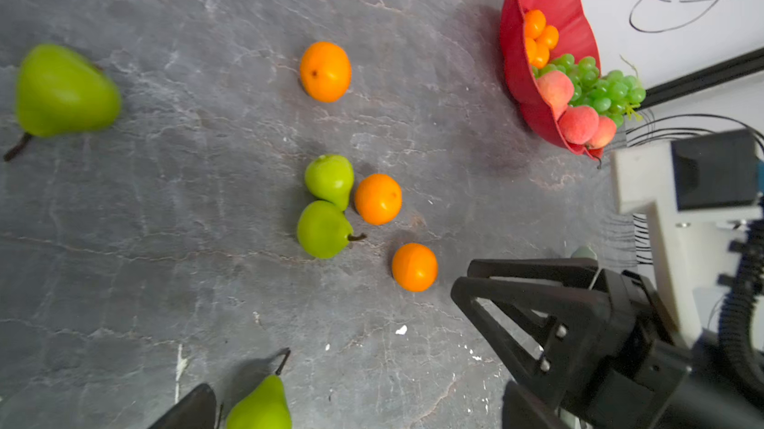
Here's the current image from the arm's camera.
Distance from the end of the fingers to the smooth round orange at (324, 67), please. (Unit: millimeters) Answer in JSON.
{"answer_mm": 168}
